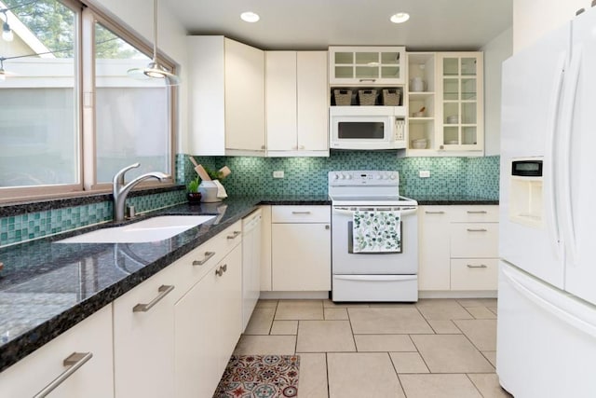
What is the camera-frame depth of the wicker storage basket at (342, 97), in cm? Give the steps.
Edge pixels: (333, 97), (352, 97)
Real span across the line of sight ≈ 17.9 cm
Apparent span = 352 - 333 = 19 px
Focal length ≈ 340 px
Depth = focal length × real span / apparent span = 340 × 17.9 / 19 = 320.3 cm
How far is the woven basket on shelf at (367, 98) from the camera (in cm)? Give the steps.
Edge pixels: (357, 97), (377, 97)
Real span across the line of sight ≈ 18.6 cm
Apparent span = 377 - 357 = 20 px
Depth = focal length × real span / apparent span = 340 × 18.6 / 20 = 316.2 cm
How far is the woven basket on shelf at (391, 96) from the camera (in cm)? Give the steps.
Edge pixels: (381, 96), (401, 96)
Real span across the line of sight ≈ 19.0 cm
Apparent span = 401 - 381 = 20 px
Depth = focal length × real span / apparent span = 340 × 19.0 / 20 = 323.0 cm
